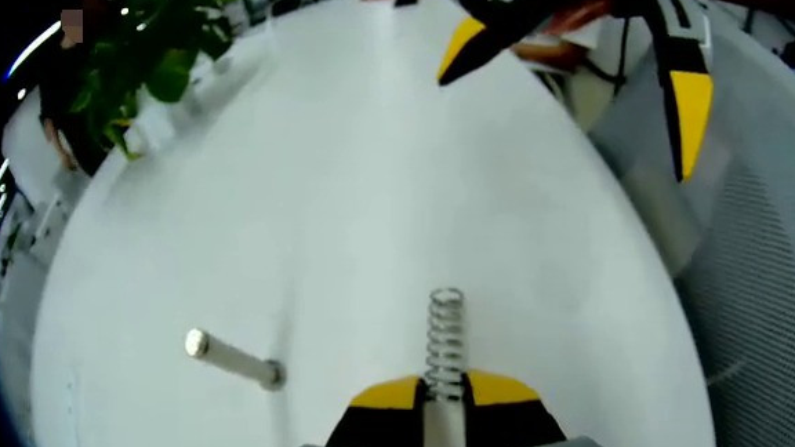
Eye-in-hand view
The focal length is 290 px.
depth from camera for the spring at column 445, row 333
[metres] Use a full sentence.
Relative to the camera, the spring at column 445, row 333 sits at a depth of 0.129 m.
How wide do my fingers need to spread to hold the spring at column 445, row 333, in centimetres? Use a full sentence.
To fit around the spring at column 445, row 333, the fingers should spread 1.8 cm.
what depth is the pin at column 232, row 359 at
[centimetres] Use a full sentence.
From the viewpoint of this photo, the pin at column 232, row 359 is 9.1 cm away.
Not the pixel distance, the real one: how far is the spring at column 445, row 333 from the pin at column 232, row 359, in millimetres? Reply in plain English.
Straight-line distance, the spring at column 445, row 333 to the pin at column 232, row 359: 95 mm.
